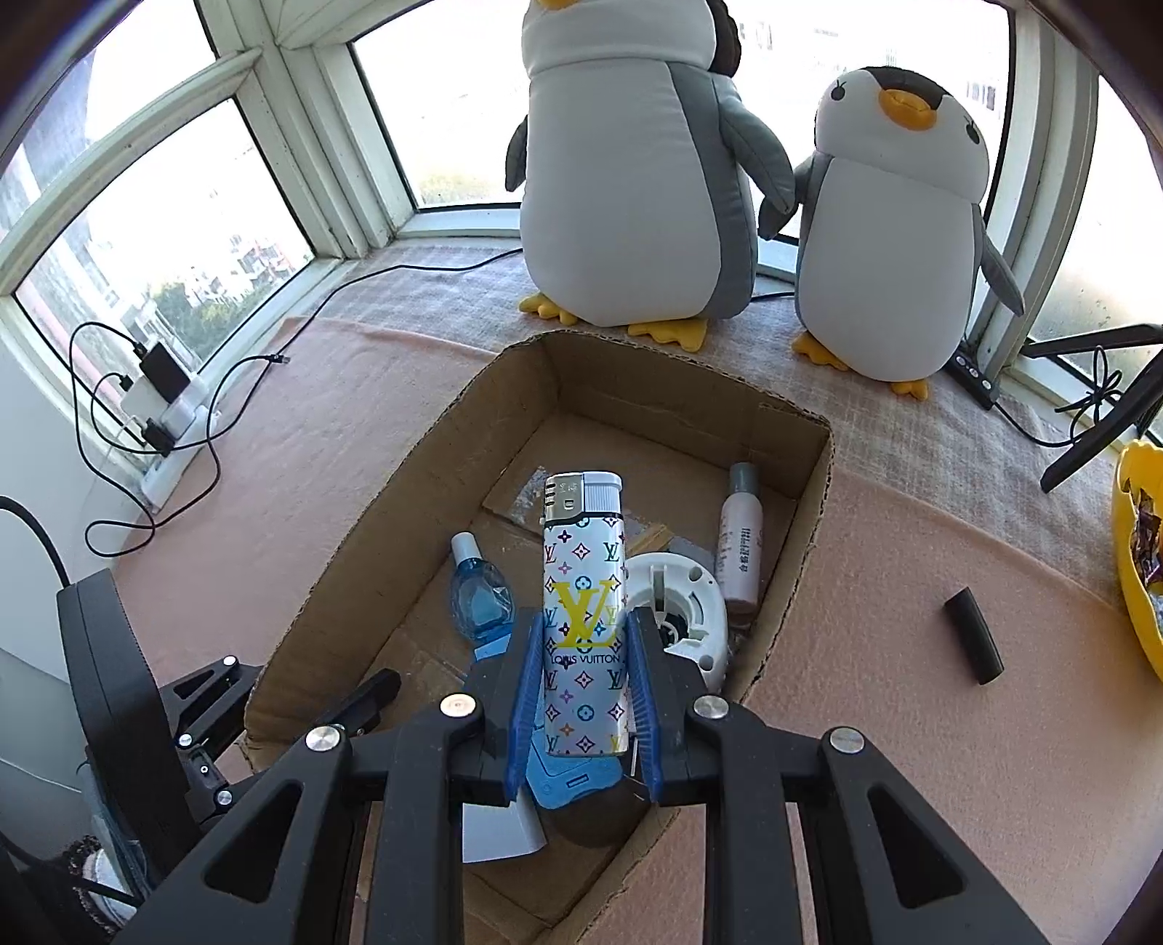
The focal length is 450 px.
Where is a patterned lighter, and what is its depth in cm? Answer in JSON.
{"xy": [587, 700], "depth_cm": 10.8}
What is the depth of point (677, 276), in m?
0.258
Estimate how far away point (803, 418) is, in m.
0.174
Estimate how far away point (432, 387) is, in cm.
31.6
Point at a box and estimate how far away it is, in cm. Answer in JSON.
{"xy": [563, 401], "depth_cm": 26.9}
